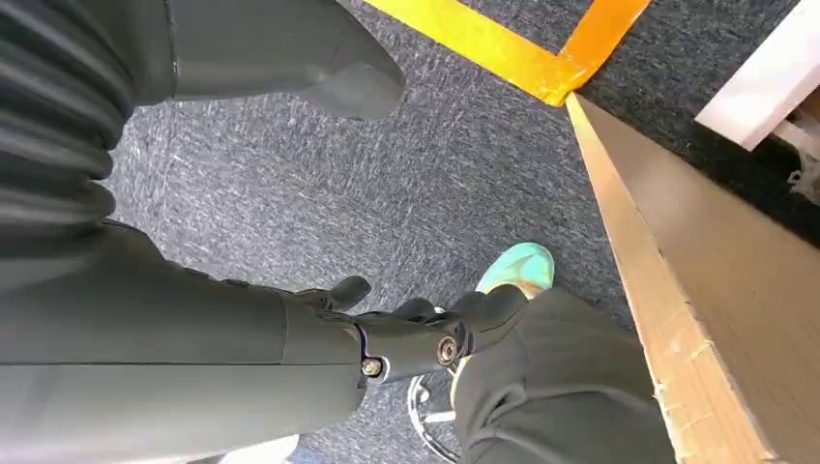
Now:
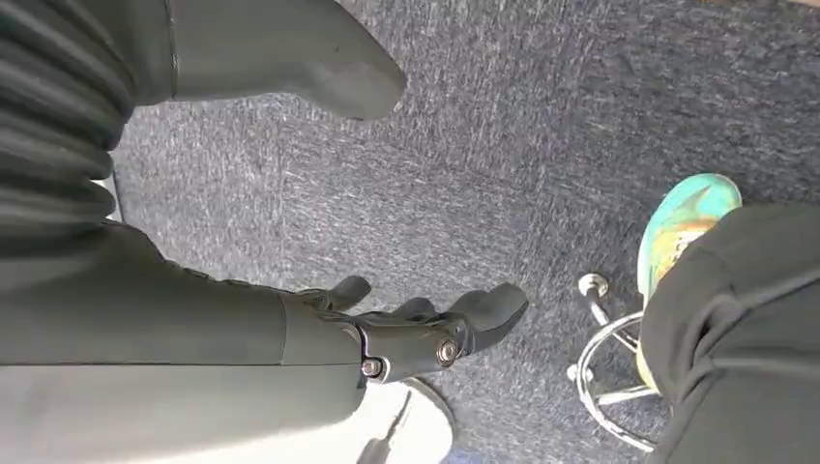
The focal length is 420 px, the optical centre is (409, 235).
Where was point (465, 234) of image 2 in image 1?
[336, 251]
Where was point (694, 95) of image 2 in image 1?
[533, 177]
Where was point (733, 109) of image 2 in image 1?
[558, 196]
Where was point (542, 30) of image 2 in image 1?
[425, 91]
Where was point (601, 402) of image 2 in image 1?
[429, 420]
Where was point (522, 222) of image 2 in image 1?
[387, 251]
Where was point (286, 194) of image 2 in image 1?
[171, 177]
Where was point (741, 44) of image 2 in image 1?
[568, 147]
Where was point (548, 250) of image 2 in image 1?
[405, 280]
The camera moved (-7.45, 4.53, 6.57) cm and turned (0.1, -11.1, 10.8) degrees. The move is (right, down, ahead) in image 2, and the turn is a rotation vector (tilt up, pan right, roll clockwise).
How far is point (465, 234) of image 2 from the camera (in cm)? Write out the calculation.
In image 1: (336, 251)
Lens distortion: small
Without the rotation = (336, 251) rotated by (-0.1, 11.1, -10.8) degrees = (422, 257)
Disparity in x = 422 - 465 = -43 px
Pixels from centre = 422 - 409 = 13 px
Depth = (focal length * move right - pixels from centre * move ahead) / disparity = (420 * (-7.45) - 13 * 6.57) / (-43) = (-3129 - 85.41) / (-43) = -3214.41 / (-43) = 74.8 cm
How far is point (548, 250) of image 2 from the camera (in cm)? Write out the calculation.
In image 1: (405, 280)
Lens distortion: small
Without the rotation = (405, 280) rotated by (-0.1, 11.1, -10.8) degrees = (496, 274)
Disparity in x = 496 - 548 = -52 px
Pixels from centre = 496 - 409 = 87 px
Depth = (focal length * move right - pixels from centre * move ahead) / disparity = (420 * (-7.45) - 87 * 6.57) / (-52) = (-3129 - 571.59) / (-52) = -3700.59 / (-52) = 71.2 cm
